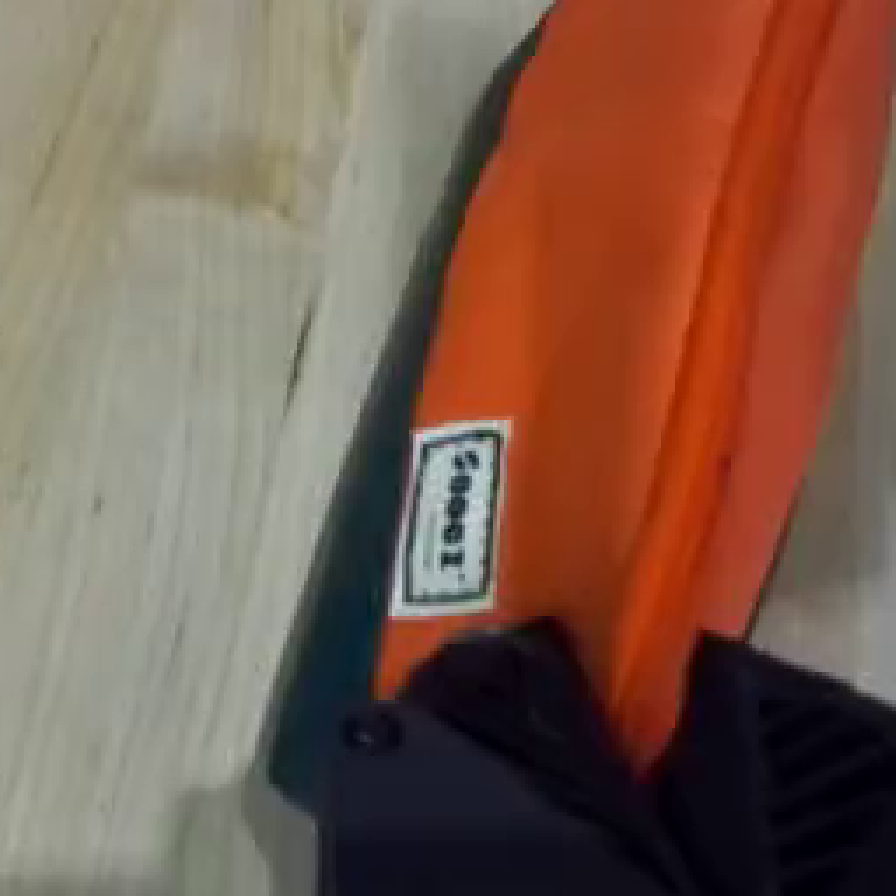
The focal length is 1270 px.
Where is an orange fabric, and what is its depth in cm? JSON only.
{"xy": [649, 281], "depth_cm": 20.0}
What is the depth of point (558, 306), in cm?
21.2
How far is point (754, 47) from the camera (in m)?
0.209
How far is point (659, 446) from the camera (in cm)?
18.8
